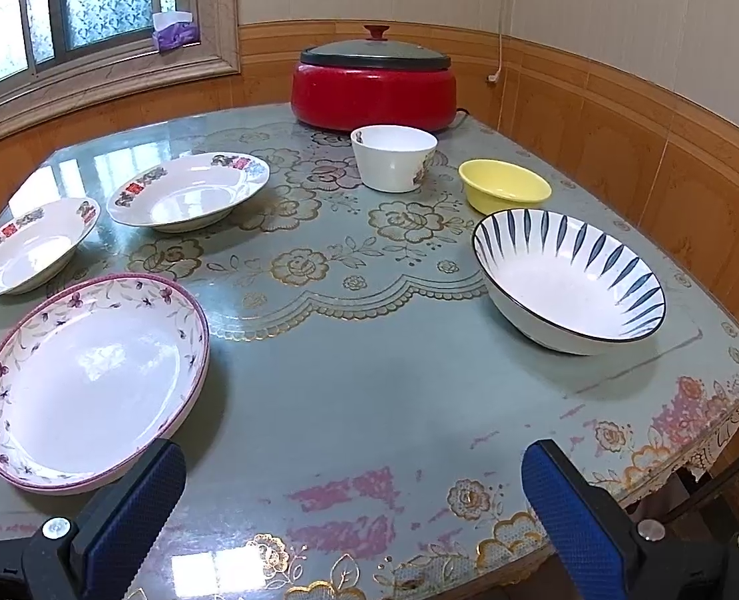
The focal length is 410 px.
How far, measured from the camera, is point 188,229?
0.41 metres

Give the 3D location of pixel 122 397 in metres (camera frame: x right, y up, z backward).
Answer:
(-0.173, -0.067, -0.242)

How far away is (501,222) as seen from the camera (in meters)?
0.36

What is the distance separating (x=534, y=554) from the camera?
7.50 inches

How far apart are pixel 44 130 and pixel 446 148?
4.809 feet

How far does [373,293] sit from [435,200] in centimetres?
20.2

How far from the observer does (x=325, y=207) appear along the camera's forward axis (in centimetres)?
46.8

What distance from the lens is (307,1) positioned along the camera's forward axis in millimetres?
1184

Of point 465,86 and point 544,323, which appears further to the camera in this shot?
point 465,86

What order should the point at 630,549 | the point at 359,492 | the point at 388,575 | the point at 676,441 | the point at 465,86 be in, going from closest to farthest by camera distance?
the point at 630,549 → the point at 388,575 → the point at 359,492 → the point at 676,441 → the point at 465,86

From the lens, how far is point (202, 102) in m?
1.29

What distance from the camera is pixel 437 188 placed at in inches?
20.65

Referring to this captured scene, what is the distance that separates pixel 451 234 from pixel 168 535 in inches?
15.01

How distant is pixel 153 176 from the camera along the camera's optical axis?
46.7cm

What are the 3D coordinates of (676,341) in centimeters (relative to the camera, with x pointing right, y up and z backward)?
(30.9, -3.8, -32.4)

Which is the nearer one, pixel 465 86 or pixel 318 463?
pixel 318 463

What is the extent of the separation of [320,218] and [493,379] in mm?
263

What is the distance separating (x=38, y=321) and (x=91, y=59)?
4.638ft

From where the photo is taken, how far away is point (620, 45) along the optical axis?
3.199ft

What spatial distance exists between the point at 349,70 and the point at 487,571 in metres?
0.69

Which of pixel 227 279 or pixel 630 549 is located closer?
pixel 630 549

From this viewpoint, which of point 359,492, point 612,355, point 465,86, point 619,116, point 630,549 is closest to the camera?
point 630,549

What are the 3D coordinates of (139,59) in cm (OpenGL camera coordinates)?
(-80.8, 87.5, -110.7)
